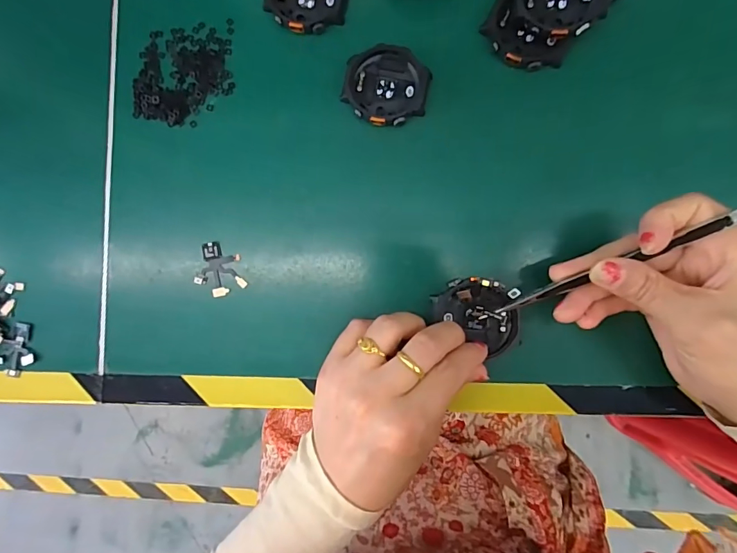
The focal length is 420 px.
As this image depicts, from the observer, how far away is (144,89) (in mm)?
268

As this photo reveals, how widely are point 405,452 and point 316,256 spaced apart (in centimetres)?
12.5

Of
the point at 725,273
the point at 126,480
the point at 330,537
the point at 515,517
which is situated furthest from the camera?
the point at 126,480

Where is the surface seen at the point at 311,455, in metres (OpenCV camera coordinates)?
(-0.035, 0.104, 0.251)

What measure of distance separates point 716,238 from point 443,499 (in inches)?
11.11

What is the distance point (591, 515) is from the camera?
407mm

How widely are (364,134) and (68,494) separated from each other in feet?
4.359

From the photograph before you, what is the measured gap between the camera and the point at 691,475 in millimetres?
874

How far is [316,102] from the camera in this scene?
265mm

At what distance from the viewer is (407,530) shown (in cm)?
35.4

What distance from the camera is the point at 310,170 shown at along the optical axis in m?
0.270

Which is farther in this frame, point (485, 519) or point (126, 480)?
point (126, 480)

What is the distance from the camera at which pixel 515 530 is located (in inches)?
13.87

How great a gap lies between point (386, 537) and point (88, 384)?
255mm

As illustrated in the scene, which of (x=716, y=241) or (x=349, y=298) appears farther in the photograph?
(x=349, y=298)

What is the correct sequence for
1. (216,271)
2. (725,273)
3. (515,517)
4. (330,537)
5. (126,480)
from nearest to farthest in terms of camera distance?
(725,273) < (330,537) < (216,271) < (515,517) < (126,480)

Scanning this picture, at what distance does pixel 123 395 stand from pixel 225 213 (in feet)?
0.449

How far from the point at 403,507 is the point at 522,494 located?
98mm

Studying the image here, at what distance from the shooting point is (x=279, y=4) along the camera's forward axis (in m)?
0.264

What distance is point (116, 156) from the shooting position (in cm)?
27.4

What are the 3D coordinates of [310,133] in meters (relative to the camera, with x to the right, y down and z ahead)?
(-0.040, -0.095, 0.268)

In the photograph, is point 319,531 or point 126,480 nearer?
point 319,531

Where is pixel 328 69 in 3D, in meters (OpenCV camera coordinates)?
(-0.027, -0.137, 0.264)
